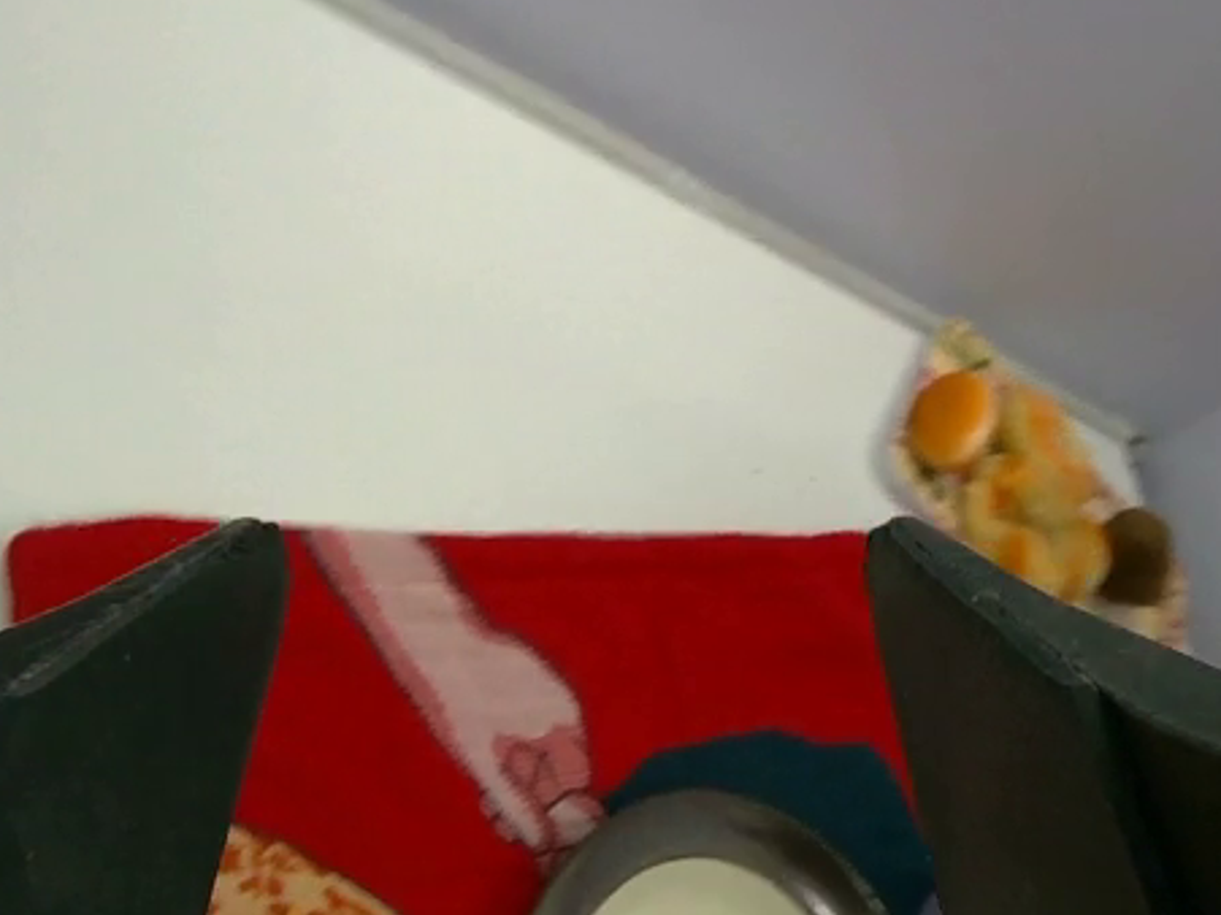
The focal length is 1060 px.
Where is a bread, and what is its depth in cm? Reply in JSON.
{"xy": [954, 412], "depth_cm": 70.3}
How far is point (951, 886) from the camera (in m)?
0.119
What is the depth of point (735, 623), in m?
0.530
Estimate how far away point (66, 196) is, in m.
0.435
